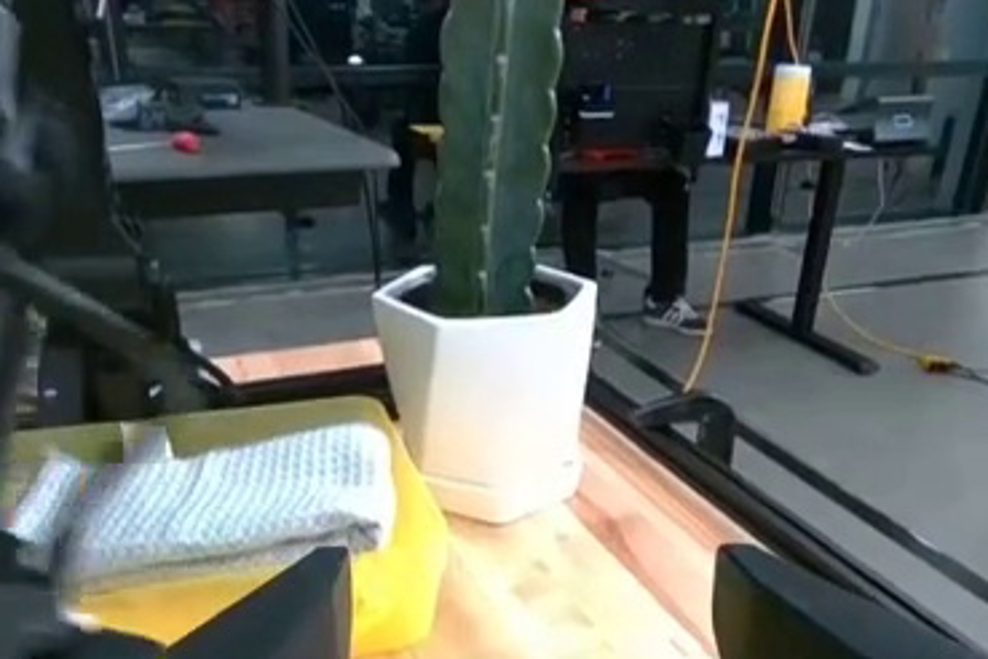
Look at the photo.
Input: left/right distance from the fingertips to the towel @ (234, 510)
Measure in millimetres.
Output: 122 millimetres left
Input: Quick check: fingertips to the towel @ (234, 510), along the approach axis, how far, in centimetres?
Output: ~29.2 centimetres
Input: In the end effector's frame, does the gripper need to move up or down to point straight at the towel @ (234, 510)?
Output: down
